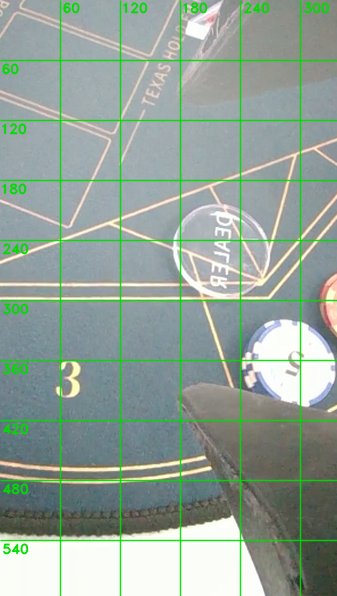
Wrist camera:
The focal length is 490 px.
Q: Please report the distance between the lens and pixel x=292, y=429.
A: 4.8 inches
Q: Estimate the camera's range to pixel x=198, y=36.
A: 11.6 inches
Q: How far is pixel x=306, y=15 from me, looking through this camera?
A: 3.4 inches
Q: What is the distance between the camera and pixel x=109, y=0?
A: 11.5 inches
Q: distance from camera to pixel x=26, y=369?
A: 8.8 inches
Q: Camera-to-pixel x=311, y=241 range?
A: 10.6 inches
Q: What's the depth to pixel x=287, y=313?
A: 10.0 inches
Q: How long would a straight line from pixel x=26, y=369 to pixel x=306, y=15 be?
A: 7.3 inches
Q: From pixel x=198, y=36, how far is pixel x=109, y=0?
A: 2.5 inches
